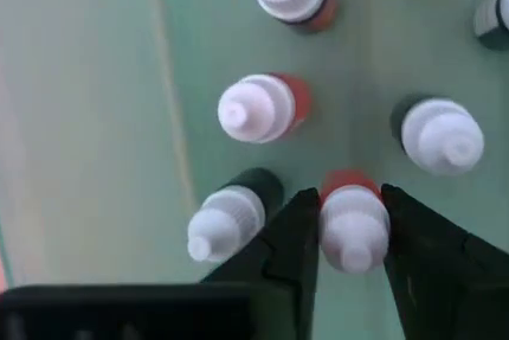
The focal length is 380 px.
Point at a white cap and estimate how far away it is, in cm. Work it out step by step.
Position in the image: (442, 134)
Endpoints: (416, 164), (467, 112)
Apparent size = √((467 - 416)² + (164 - 112)²) = 73 px
True size ≈ 1.6 cm
Distance = focal length · true size / apparent size = 380 · 1.6 / 73 = 8.3 cm
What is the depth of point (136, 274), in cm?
14.5
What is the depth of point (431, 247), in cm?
6.9
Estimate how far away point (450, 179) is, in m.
0.122
